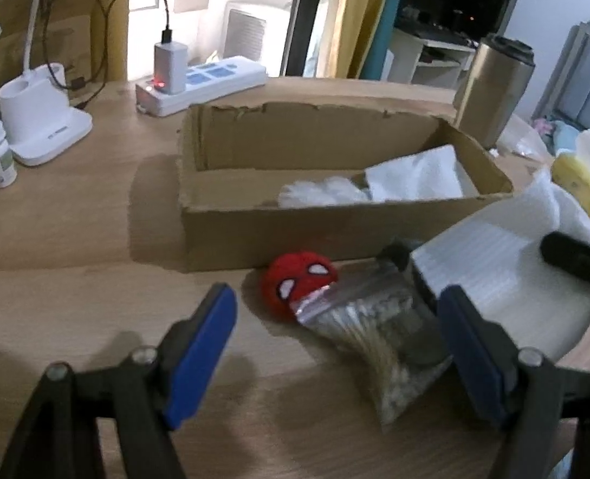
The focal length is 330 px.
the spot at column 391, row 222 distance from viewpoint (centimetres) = 21.7
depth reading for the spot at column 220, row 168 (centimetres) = 29.5
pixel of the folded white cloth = column 418, row 180
